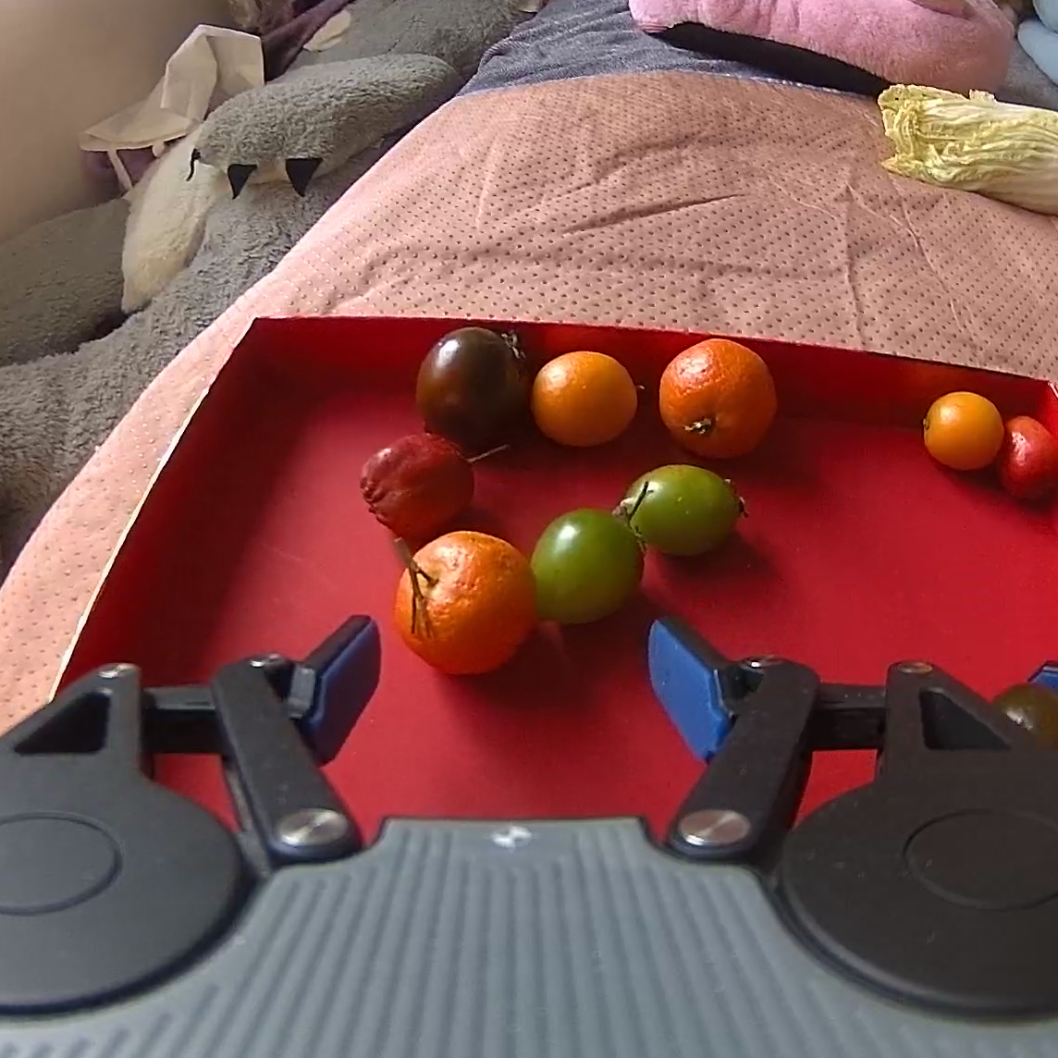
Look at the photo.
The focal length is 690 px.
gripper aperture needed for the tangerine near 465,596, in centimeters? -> Roughly 3.7 centimeters
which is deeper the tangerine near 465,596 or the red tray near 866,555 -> The red tray
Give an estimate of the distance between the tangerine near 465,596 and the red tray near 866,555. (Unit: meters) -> Roughly 0.137 meters
